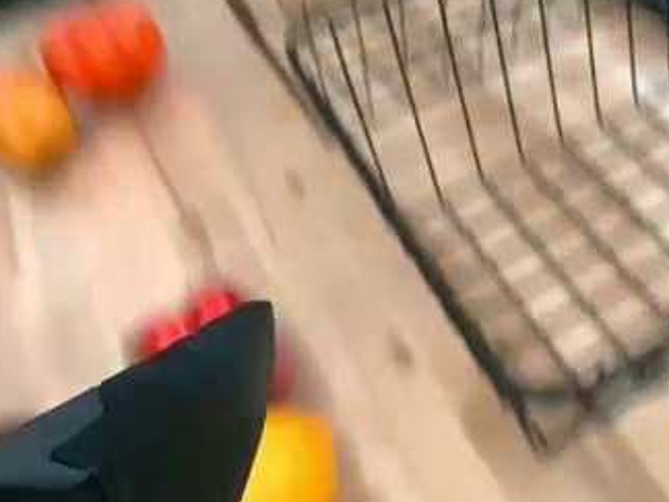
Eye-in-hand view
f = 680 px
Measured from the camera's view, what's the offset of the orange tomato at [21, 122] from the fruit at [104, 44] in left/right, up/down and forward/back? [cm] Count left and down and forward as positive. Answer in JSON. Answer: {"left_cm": 4.1, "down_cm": 5.7, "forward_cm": -2.6}
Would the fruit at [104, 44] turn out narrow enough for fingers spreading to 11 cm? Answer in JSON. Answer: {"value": true}
